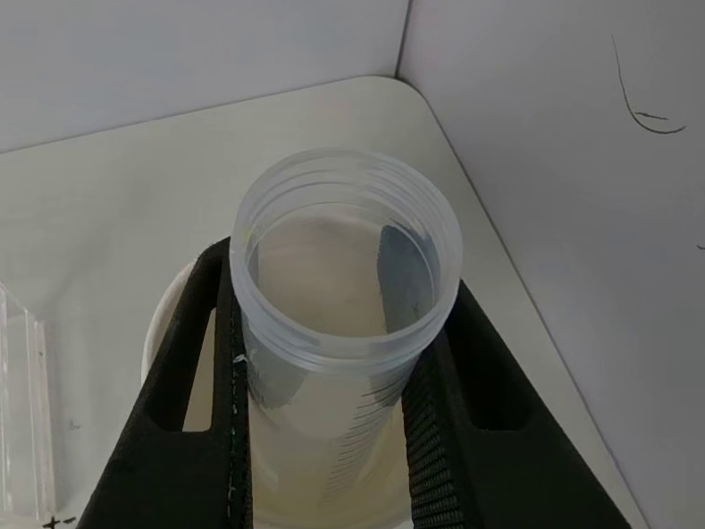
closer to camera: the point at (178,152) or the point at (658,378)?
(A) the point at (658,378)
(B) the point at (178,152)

(A)

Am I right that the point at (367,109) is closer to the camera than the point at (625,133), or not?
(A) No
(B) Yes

(A)

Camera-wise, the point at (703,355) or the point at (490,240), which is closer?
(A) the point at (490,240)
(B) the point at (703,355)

(B)

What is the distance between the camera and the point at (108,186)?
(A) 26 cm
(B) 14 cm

(A)

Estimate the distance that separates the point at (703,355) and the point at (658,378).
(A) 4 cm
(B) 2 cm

(B)

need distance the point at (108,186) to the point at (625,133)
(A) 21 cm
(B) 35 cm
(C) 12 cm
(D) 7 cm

(A)

